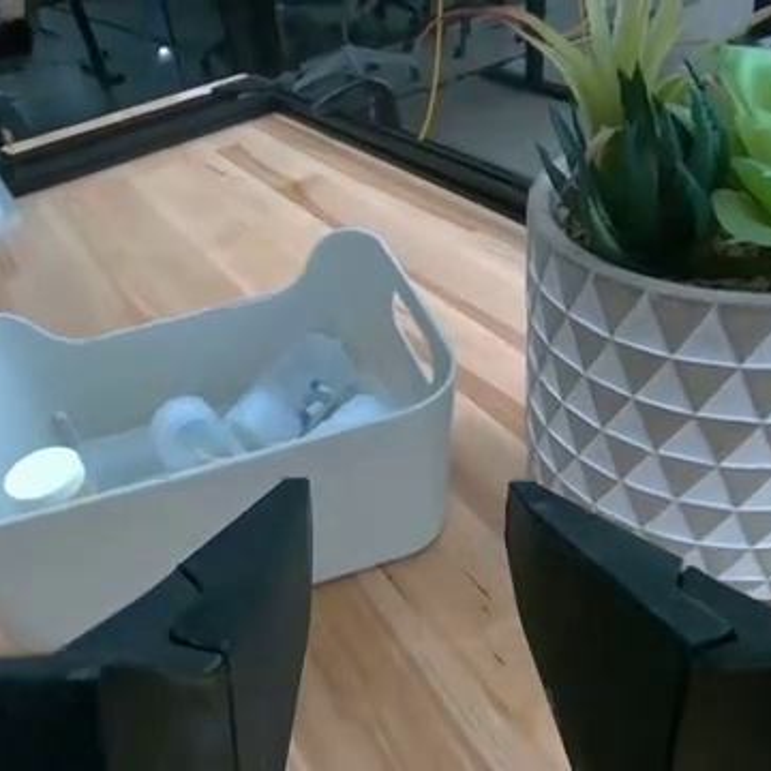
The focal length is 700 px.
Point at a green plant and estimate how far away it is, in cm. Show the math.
Pixel: (647, 170)
Opposite edges: (568, 216), (725, 138)
Span in pixels = √((725 - 568)² + (216 - 138)²) = 175 px
True span ≈ 4.7 cm
Distance = focal length × true span / span in pixels = 700 × 4.7 / 175 = 18.8 cm
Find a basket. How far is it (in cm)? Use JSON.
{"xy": [52, 566], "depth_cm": 22.9}
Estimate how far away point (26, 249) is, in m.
0.576
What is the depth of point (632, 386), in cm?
20.2
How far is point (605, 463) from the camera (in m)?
0.228
